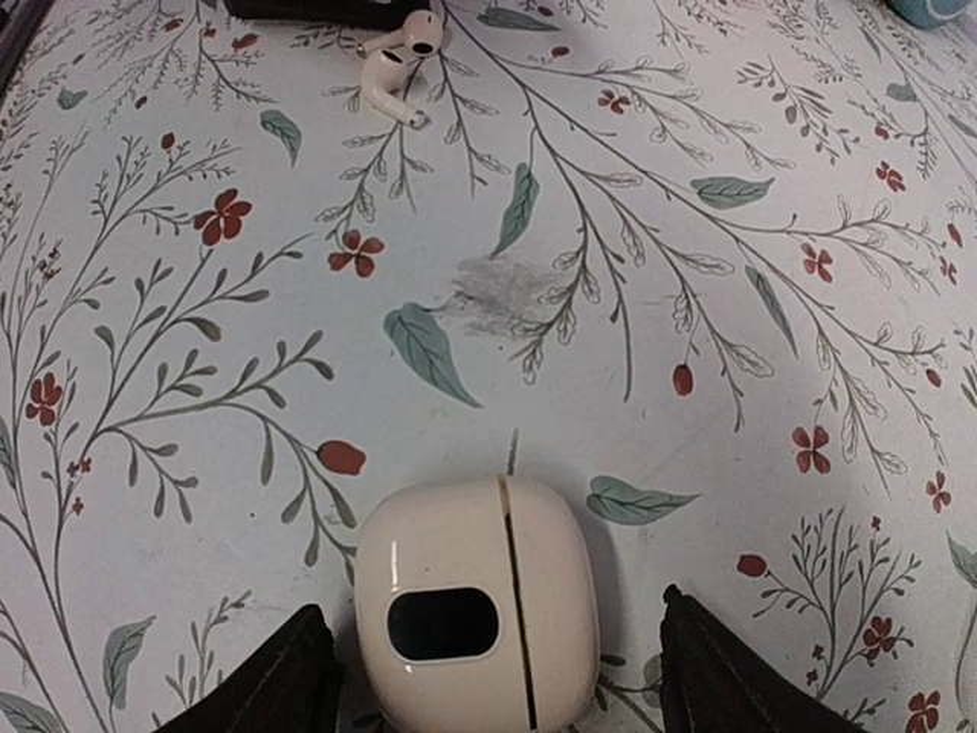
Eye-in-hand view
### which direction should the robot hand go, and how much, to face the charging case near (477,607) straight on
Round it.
Left: 0.00 m; up: 0.01 m

